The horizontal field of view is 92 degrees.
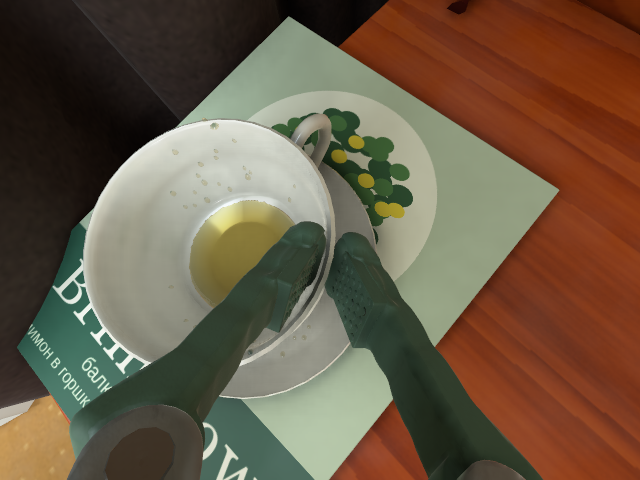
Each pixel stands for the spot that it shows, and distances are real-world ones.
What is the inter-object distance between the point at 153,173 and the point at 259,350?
0.104 metres

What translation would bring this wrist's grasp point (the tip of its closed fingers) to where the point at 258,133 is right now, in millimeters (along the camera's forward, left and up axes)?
(6, 30, 55)

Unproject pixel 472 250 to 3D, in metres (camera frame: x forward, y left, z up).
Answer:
(0.191, -0.095, -0.007)

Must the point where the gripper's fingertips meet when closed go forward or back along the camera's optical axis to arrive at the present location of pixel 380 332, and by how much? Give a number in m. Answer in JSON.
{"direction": "back", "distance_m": 0.036}

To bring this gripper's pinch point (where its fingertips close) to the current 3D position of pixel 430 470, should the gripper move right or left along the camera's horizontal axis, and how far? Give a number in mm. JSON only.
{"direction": "right", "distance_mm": 24}

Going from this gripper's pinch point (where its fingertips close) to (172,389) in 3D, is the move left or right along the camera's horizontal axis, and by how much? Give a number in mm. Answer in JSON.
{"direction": "left", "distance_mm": 31}

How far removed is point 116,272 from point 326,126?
0.124 metres

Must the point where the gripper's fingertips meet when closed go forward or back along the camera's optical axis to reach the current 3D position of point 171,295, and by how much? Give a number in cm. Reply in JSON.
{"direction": "forward", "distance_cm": 3.2}

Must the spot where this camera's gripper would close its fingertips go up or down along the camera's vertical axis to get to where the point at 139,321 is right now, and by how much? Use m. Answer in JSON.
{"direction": "down", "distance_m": 0.031}

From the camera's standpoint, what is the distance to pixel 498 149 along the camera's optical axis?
0.695 feet

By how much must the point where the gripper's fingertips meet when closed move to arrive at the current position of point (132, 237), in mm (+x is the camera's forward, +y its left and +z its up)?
(22, 98, 8)

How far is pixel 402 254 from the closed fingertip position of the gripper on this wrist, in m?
0.078

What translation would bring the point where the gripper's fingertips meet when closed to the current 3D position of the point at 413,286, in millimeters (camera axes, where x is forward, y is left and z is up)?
(54, -55, -22)

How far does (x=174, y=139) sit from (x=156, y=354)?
97mm

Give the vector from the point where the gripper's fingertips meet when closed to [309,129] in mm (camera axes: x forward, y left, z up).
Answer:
(8, 7, 58)

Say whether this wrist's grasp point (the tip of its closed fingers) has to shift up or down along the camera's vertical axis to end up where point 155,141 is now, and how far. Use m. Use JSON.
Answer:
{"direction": "up", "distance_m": 0.052}

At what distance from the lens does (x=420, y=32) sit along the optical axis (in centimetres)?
24.1

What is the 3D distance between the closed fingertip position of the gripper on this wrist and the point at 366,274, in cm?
3.0

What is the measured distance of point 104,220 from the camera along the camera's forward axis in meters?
0.142

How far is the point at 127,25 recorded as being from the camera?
0.196m
